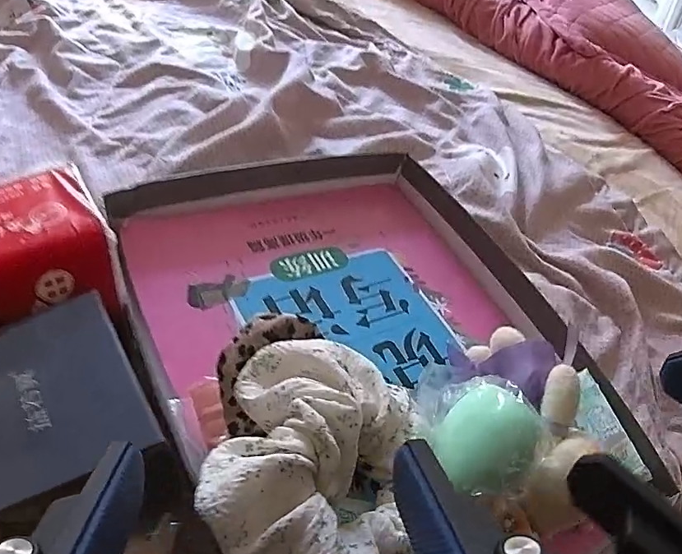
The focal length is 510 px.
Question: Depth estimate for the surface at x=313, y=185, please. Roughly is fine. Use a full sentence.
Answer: Measured from the camera, the surface at x=313, y=185 is 35 centimetres away.

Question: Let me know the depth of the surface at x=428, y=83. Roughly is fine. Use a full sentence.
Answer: The surface at x=428, y=83 lies at roughly 58 centimetres from the camera.

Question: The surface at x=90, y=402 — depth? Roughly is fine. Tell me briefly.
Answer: The surface at x=90, y=402 is at a depth of 16 centimetres.

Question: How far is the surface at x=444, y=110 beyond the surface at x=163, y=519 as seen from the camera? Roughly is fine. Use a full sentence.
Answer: Behind the surface at x=163, y=519, at a greater camera distance, sits the surface at x=444, y=110, by 36 centimetres.

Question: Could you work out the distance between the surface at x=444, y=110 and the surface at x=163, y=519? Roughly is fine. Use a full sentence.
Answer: Going straight from the surface at x=444, y=110 to the surface at x=163, y=519 covers 48 centimetres.

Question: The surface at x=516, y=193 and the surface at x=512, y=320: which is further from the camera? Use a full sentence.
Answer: Depth comparison of the surface at x=516, y=193 and the surface at x=512, y=320: the farther is the surface at x=516, y=193.

